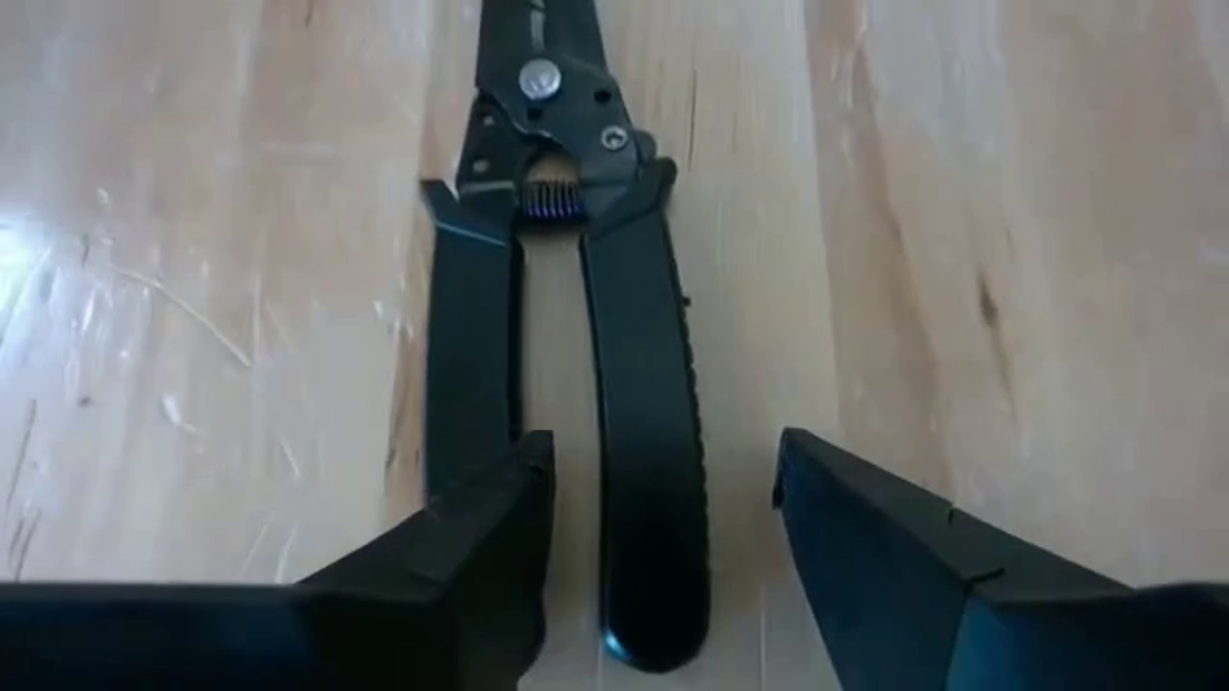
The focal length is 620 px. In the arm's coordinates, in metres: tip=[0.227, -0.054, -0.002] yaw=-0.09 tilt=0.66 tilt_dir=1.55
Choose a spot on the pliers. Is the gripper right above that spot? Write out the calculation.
Pliers: at (648, 384)
Spot straight below the gripper: (675, 459)
Offset right in the picture ≈ -0.004 m
Offset up in the picture ≈ 0.013 m
Picture right, in the arm's axes = (cos(yaw), sin(yaw)) = (cos(-0.09), sin(-0.09)) = (0.996, -0.090)
Picture up, in the arm's axes = (-sin(yaw), cos(yaw)) = (0.090, 0.996)
Move = offset right × picture right + offset up × picture up = -0.004 × (0.996, -0.090) + 0.013 × (0.090, 0.996) = (-0.003, 0.013) m
Target = tip + move = (0.227, -0.054) + (-0.003, 0.013) = (0.224, -0.041) m
Length of the move = √((-0.003)² + 0.013²) = 0.013 m
Lined up (within 0.02 m)? 0.013 < 0.02, so yes
